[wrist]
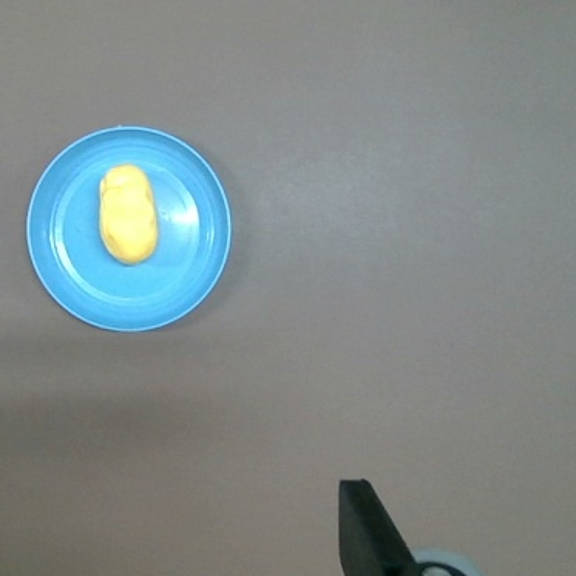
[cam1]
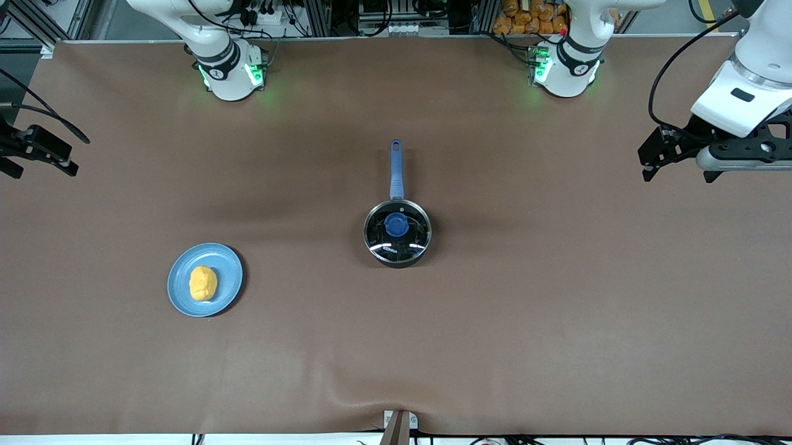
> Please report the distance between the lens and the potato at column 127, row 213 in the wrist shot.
around 0.550 m
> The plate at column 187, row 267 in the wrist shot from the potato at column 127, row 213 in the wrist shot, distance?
around 0.083 m
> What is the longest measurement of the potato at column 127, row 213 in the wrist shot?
around 0.094 m
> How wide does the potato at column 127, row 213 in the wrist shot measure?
around 0.053 m
